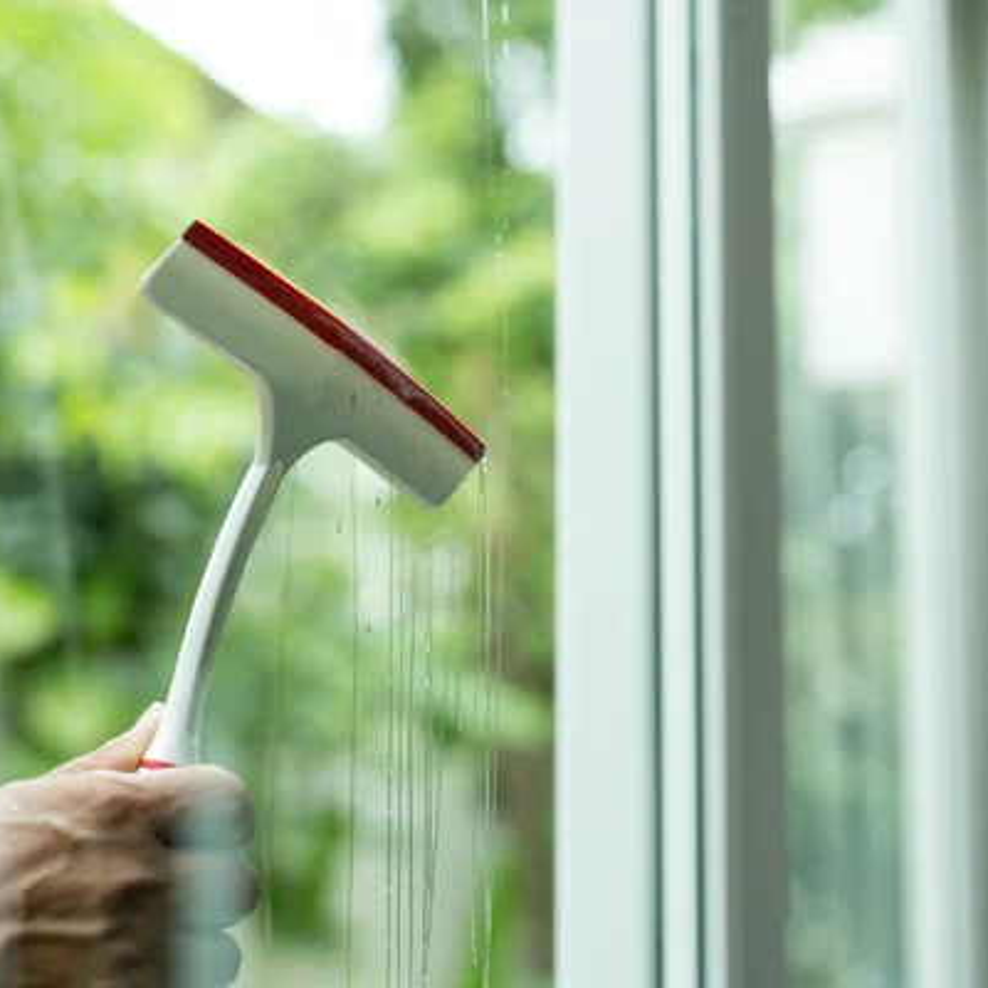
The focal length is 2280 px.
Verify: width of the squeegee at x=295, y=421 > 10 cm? Yes
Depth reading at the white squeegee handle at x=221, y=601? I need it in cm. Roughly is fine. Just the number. 116
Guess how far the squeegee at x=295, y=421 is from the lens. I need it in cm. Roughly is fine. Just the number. 120
